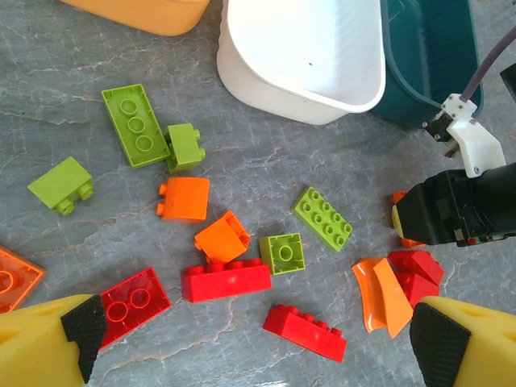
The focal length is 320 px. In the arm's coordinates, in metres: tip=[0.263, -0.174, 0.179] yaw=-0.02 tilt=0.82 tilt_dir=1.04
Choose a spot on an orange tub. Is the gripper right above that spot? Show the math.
Orange tub: at (167, 18)
Going straight down, the gripper lands at: (163, 290)
Error right in the image ≈ -0.012 m
Error up in the image ≈ 0.212 m
Image right, in the arm's axes = (cos(yaw), sin(yaw)) = (cos(-0.02), sin(-0.02)) = (1.000, -0.020)
Image up, in the arm's axes = (-sin(yaw), cos(yaw)) = (0.020, 1.000)
Move = error right · image right + error up · image up = -0.012 · (1.000, -0.020) + 0.212 · (0.020, 1.000) = (-0.008, 0.212) m
Goal = tip + move = (0.263, -0.174) + (-0.008, 0.212) = (0.255, 0.038) m
Length of the move = √((-0.008)² + 0.212²) = 0.212 m
Lined up (within 0.02 m)? 0.212 ≥ 0.02, so no
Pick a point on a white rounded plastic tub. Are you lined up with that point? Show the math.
White rounded plastic tub: at (303, 60)
Going straight down, the gripper lands at: (163, 290)
Error right in the image ≈ 0.140 m
Error up in the image ≈ 0.239 m
Image right, in the arm's axes = (cos(yaw), sin(yaw)) = (cos(-0.02), sin(-0.02)) = (1.000, -0.020)
Image up, in the arm's axes = (-sin(yaw), cos(yaw)) = (0.020, 1.000)
Move = error right · image right + error up · image up = 0.140 · (1.000, -0.020) + 0.239 · (0.020, 1.000) = (0.145, 0.236) m
Goal = tip + move = (0.263, -0.174) + (0.145, 0.236) = (0.408, 0.062) m
Length of the move = √(0.145² + 0.236²) = 0.277 m
Lined up (within 0.02 m)? 0.277 ≥ 0.02, so no
